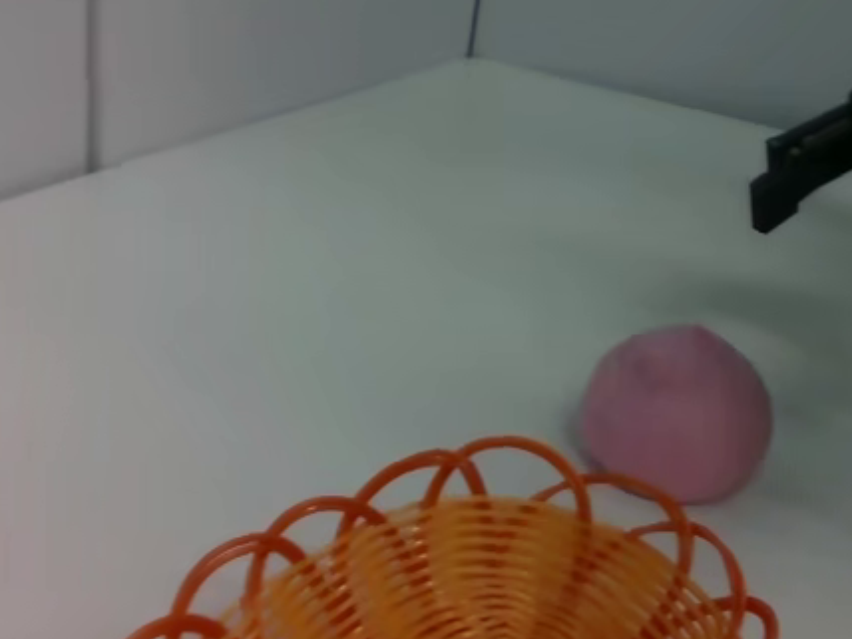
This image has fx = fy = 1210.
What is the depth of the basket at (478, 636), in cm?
28.0
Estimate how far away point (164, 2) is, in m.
0.582
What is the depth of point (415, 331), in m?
0.479
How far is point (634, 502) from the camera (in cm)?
38.7
